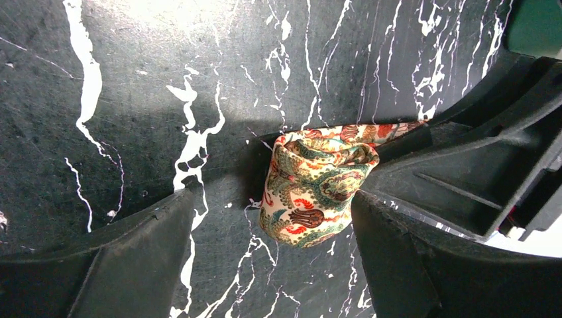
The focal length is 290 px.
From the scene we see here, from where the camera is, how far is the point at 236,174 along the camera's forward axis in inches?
6.41

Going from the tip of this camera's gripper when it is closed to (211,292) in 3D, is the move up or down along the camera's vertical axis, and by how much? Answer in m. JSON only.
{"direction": "down", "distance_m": 0.068}

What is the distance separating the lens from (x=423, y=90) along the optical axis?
243mm

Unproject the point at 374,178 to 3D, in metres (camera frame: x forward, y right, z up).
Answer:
(0.186, 0.064, -0.011)

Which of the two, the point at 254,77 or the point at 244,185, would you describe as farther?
the point at 244,185

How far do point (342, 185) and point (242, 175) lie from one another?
57 mm

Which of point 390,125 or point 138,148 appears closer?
point 138,148

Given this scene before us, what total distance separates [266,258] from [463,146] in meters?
0.144

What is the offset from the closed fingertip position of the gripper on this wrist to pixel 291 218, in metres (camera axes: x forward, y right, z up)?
(0.004, 0.011, -0.013)

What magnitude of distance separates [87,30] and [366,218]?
13.1cm

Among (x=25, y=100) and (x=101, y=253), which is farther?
(x=25, y=100)

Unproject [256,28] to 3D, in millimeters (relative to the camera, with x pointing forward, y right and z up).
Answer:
(138, -9, 64)

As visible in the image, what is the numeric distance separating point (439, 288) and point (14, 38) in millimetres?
146

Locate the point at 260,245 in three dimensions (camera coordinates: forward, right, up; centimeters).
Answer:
(19.6, -1.1, -5.7)

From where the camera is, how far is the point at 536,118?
13.8 centimetres

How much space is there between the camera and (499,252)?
0.069 metres

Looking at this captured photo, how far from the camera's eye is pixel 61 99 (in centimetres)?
10.5

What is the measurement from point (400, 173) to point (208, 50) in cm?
13.3

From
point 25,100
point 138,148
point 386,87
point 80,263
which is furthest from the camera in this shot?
point 386,87

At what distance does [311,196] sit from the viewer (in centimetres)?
14.9

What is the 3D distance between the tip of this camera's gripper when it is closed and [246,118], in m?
0.043

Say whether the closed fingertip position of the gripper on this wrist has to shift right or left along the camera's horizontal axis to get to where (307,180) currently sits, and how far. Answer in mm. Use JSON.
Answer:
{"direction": "right", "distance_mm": 18}

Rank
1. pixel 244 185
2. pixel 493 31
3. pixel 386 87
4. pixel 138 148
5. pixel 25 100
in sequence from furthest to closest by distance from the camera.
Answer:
pixel 493 31, pixel 386 87, pixel 244 185, pixel 138 148, pixel 25 100

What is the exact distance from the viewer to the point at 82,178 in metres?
0.118

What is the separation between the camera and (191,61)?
0.126 metres

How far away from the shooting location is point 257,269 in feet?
0.671

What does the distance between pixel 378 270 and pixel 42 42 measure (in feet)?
0.477
